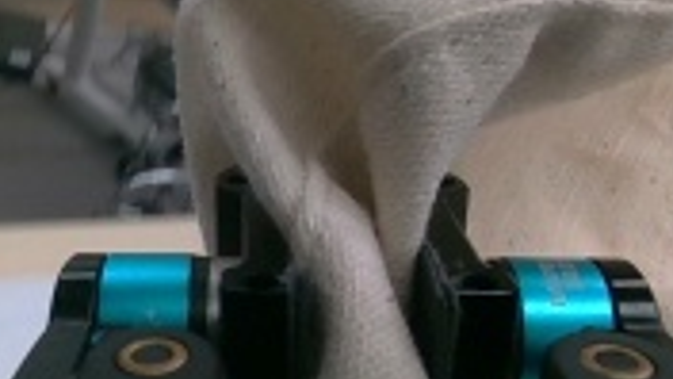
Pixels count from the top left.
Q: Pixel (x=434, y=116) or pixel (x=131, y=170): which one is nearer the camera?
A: pixel (x=434, y=116)
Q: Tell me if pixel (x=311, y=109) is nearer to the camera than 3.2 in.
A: No.
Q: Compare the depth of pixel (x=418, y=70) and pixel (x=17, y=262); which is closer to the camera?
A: pixel (x=418, y=70)
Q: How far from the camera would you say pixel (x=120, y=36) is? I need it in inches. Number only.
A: 99.7
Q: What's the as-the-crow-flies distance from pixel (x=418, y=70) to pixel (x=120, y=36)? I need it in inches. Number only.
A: 101.2
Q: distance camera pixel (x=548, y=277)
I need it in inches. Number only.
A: 3.5
